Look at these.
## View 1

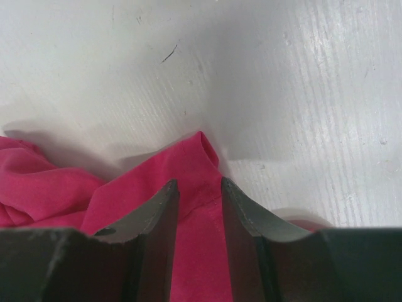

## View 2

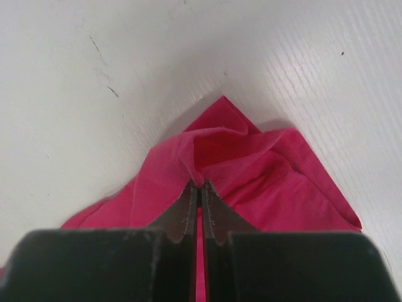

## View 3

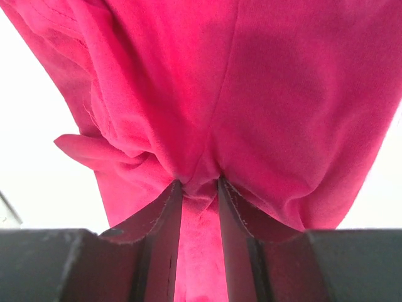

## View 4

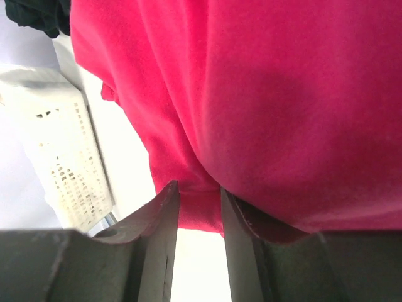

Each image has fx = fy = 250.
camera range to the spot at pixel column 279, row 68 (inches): 3.2
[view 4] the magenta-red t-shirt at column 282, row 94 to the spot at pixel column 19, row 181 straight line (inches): 30.1
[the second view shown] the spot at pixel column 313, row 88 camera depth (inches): 7.7
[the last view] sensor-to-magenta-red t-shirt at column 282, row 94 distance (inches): 3.3
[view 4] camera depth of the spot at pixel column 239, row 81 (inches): 3.5
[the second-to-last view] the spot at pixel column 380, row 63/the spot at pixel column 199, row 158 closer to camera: spot at pixel column 380, row 63
